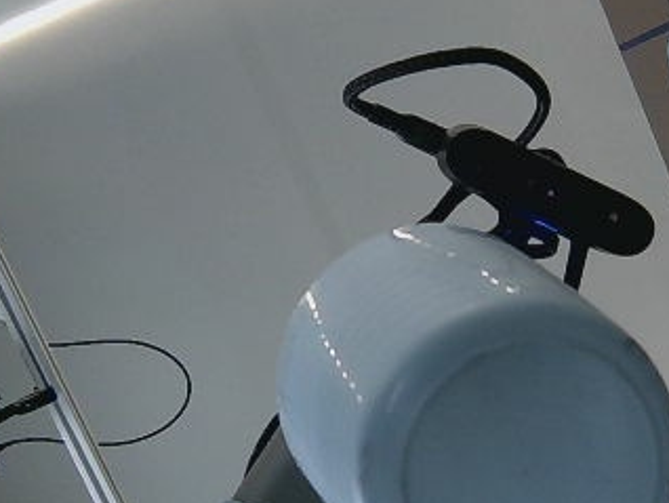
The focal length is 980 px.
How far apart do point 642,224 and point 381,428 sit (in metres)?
0.20

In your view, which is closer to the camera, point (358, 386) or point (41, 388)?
point (358, 386)

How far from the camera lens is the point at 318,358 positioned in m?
0.27

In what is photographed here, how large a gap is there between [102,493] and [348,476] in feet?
4.07

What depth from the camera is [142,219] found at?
101.34 inches

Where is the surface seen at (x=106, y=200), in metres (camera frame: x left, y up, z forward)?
(0.590, 0.130, 2.573)

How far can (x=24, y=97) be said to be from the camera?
2.56 meters

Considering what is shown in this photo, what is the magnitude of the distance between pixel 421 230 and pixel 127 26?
2.36 m

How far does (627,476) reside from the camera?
0.22 meters

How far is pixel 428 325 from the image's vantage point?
228 mm

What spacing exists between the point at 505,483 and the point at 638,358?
4.1 cm

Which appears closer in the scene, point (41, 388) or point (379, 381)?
point (379, 381)

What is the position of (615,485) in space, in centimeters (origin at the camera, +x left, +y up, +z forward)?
(-6.4, -5.3, 21.9)

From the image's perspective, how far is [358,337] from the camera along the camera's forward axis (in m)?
0.26

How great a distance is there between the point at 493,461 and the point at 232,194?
236.9 cm

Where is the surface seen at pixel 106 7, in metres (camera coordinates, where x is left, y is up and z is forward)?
(0.577, 0.618, 2.529)

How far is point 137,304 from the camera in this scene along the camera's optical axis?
8.506 ft

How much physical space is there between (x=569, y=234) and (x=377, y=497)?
19.3cm

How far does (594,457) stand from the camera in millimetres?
219

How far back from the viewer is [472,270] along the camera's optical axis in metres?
0.25
